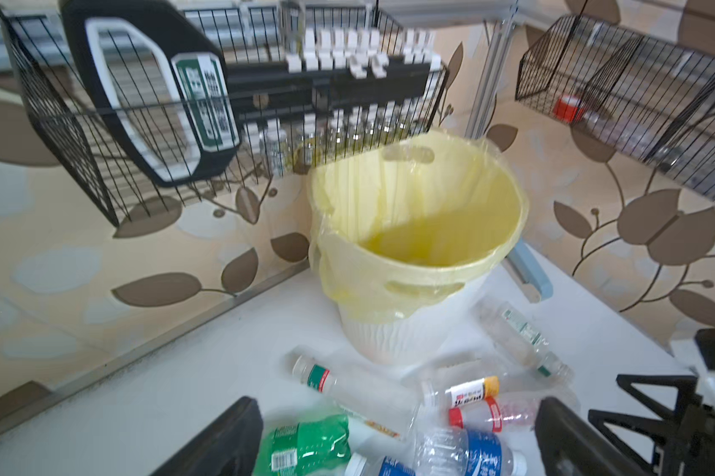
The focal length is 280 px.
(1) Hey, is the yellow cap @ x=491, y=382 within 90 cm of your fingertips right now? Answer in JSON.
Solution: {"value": true}
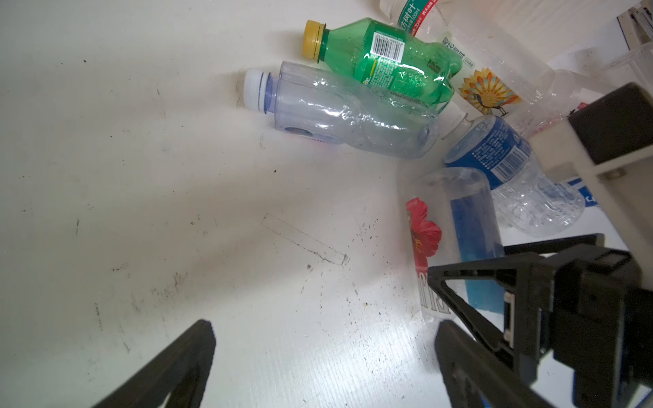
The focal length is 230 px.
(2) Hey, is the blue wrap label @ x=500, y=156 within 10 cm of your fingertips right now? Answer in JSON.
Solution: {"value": false}
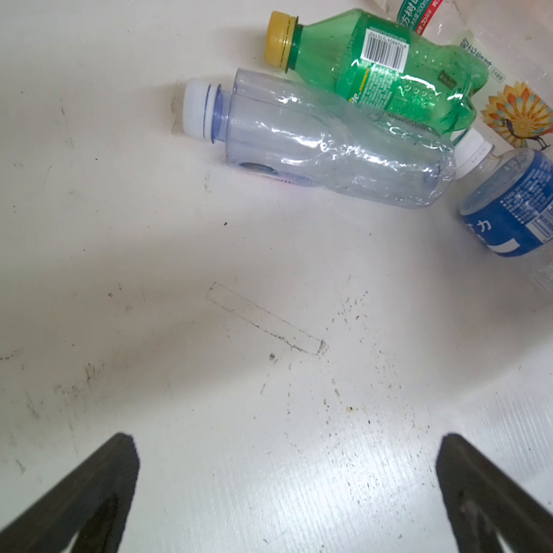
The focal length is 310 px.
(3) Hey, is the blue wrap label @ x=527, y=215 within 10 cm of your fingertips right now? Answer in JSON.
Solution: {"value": false}
